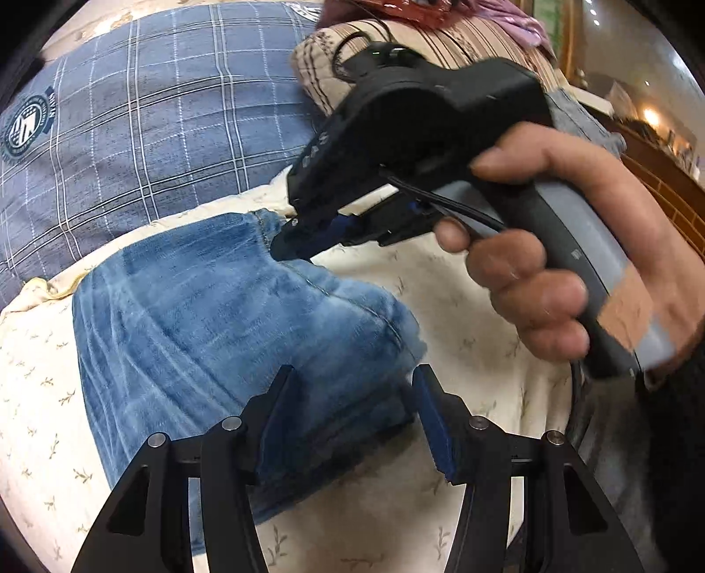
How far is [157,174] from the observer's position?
1.058 ft

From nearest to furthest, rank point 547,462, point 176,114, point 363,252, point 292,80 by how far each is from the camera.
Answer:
point 547,462, point 363,252, point 176,114, point 292,80

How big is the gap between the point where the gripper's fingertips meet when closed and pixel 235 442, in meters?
0.071

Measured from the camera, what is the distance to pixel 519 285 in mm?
85

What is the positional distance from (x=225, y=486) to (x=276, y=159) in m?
0.476

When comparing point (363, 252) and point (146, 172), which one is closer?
point (363, 252)

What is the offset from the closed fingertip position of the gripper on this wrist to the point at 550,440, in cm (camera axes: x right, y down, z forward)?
(6.8, 1.6, -6.6)

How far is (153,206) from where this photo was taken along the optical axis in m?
0.333

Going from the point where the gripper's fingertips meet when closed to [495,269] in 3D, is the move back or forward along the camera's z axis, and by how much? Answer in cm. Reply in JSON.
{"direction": "back", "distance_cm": 4.1}

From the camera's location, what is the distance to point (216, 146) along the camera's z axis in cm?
36.2

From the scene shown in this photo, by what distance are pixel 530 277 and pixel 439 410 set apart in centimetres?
6.0

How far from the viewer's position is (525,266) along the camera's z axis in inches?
3.22

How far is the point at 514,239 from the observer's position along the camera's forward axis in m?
0.085

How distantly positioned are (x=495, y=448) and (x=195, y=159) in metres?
0.494

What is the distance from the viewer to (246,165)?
39.9cm

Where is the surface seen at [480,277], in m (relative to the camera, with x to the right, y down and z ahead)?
(0.048, -0.006, 0.096)

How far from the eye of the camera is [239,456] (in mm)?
68

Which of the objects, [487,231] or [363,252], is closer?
[487,231]

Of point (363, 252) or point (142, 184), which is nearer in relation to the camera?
point (363, 252)

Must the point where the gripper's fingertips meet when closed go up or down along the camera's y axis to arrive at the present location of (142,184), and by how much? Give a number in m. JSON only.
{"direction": "up", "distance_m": 0.209}

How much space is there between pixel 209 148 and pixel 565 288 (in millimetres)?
485

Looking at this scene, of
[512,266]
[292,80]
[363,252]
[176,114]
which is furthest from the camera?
[292,80]

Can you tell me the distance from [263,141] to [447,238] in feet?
1.397

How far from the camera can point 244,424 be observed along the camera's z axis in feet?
0.262

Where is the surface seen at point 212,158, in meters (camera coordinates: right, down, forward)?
(-0.234, -0.223, 0.364)

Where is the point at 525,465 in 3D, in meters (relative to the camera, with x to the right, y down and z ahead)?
(0.057, 0.057, 0.063)

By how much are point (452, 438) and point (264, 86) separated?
0.551 m
